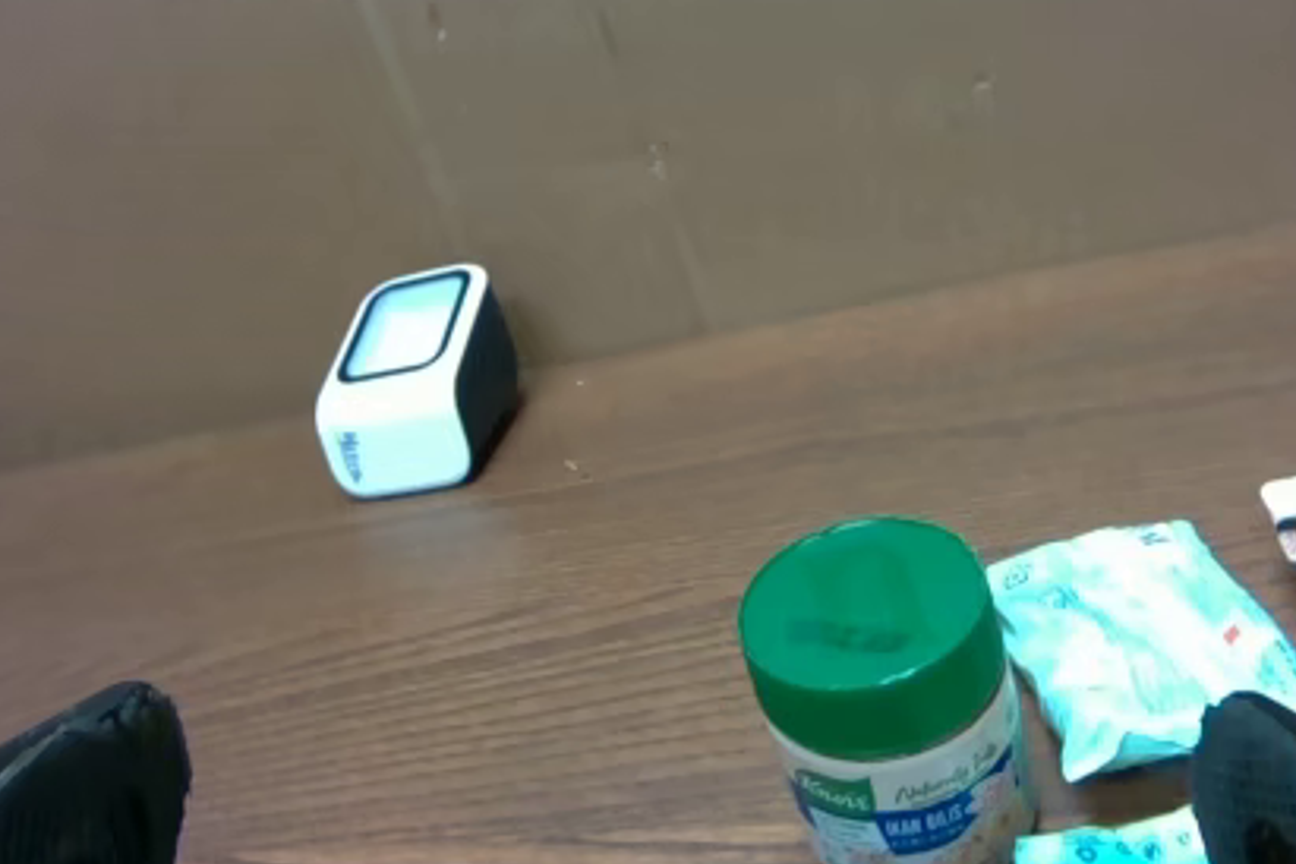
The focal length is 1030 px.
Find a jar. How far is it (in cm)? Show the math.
Location: (868, 619)
Opposite edges: (781, 751), (1012, 674)
Apparent span = √((1012 − 781)² + (751 − 674)²) = 243 px
True span ≈ 6.1 cm
Depth = focal length × true span / apparent span = 1030 × 6.1 / 243 = 25.9 cm
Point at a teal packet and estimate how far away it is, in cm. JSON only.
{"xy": [1143, 635], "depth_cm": 30.0}
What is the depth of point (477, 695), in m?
0.405
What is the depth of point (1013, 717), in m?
0.265
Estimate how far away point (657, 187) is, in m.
0.624
